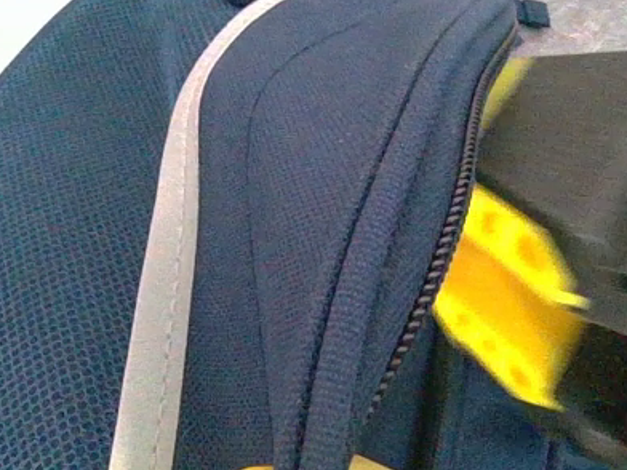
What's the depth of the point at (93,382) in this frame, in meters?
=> 0.131 meters
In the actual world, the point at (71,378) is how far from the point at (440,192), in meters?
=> 0.089 meters
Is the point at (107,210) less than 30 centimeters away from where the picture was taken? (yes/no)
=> yes
